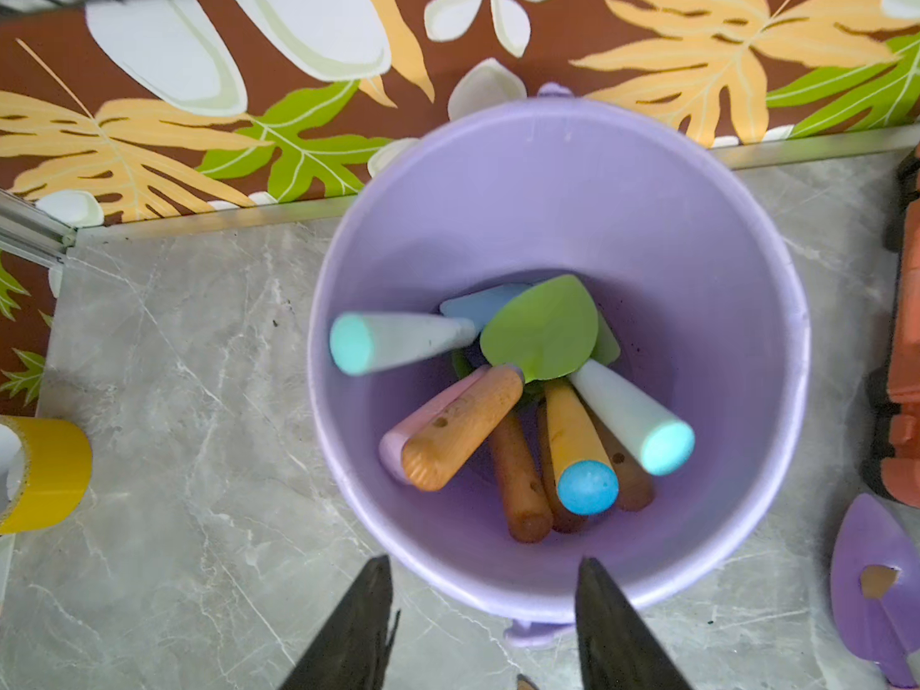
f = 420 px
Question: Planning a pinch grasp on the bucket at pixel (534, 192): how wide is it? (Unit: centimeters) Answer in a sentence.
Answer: The width across the bucket at pixel (534, 192) works out to 20.4 centimeters.

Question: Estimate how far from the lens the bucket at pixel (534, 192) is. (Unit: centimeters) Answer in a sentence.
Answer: The distance from the camera to the bucket at pixel (534, 192) is 23.2 centimeters.

